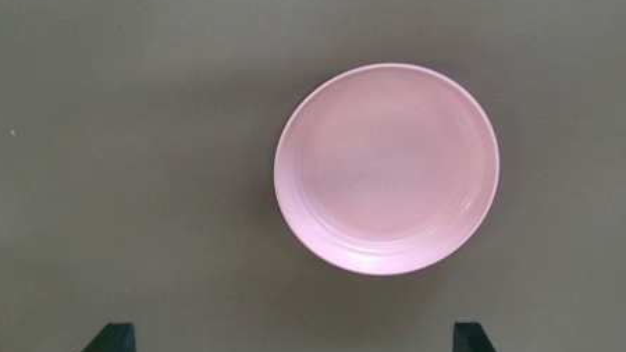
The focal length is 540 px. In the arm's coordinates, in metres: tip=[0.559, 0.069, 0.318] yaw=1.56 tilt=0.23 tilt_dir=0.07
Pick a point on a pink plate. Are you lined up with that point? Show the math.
Pink plate: pixel (387, 169)
Spot straight below the gripper: (309, 93)
Error right in the image ≈ 0.068 m
Error up in the image ≈ -0.077 m
Image right, in the arm's axes = (cos(yaw), sin(yaw)) = (cos(1.56), sin(1.56)) = (0.011, 1.000)
Image up, in the arm's axes = (-sin(yaw), cos(yaw)) = (-1.000, 0.011)
Move = error right × image right + error up × image up = 0.068 × (0.011, 1.000) + (-0.077) × (-1.000, 0.011) = (0.078, 0.067) m
Goal = tip + move = (0.559, 0.069) + (0.078, 0.067) = (0.637, 0.136) m
Distance to move = √(0.078² + 0.067²) = 0.103 m
Lined up (within 0.02 m)? 0.103 ≥ 0.02, so no
